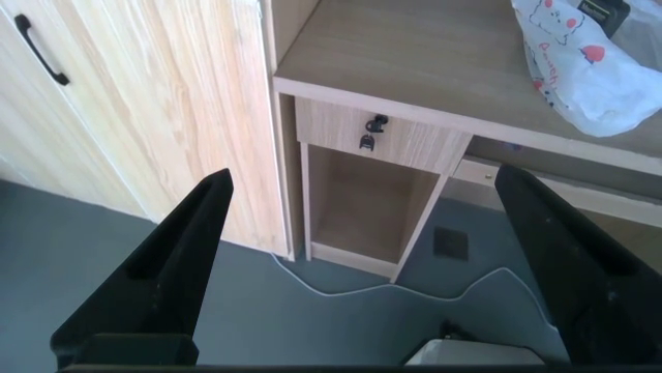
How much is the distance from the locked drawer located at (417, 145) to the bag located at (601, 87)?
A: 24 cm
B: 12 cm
A: 24 cm
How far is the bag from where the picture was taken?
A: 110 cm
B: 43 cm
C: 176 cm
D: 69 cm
B: 43 cm
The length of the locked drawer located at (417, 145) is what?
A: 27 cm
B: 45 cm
A: 27 cm
